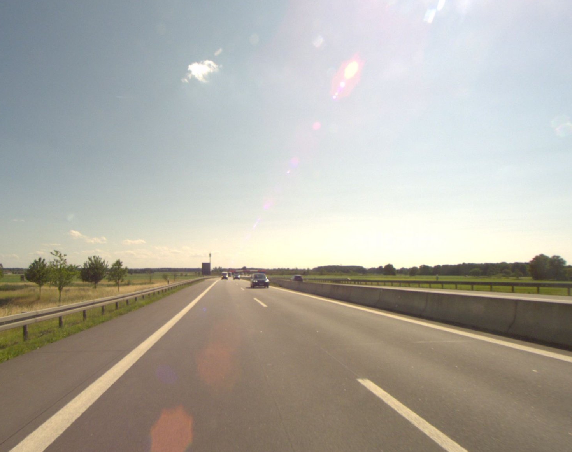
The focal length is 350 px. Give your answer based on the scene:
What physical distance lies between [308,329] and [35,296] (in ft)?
156

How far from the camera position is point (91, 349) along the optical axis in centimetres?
727

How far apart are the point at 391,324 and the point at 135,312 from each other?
35.5 feet

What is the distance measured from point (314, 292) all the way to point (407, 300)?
43.5ft

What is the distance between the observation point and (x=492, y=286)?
2933 cm

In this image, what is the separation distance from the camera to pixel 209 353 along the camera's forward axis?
709cm

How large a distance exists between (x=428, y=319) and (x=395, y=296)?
105 inches

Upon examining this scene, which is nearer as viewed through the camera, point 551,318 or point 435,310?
point 551,318

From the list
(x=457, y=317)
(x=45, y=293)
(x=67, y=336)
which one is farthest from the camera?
(x=45, y=293)

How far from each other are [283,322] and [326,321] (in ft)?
4.68

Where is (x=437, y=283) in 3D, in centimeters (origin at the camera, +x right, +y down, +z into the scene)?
(1373, 552, 3572)

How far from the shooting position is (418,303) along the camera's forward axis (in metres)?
12.6

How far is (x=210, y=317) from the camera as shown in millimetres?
12928

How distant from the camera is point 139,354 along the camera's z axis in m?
6.94

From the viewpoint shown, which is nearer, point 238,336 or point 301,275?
point 238,336

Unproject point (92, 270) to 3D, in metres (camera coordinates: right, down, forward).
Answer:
(-34.91, 7.53, 58.10)

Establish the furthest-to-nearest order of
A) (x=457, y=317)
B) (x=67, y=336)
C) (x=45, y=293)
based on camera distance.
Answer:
(x=45, y=293) → (x=457, y=317) → (x=67, y=336)

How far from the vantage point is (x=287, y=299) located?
21592mm

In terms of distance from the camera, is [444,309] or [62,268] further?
[62,268]

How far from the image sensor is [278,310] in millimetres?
15664

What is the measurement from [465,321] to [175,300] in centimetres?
1702

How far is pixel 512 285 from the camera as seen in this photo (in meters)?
27.4

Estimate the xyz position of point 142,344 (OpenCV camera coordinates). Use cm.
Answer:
(-352, 285, 788)
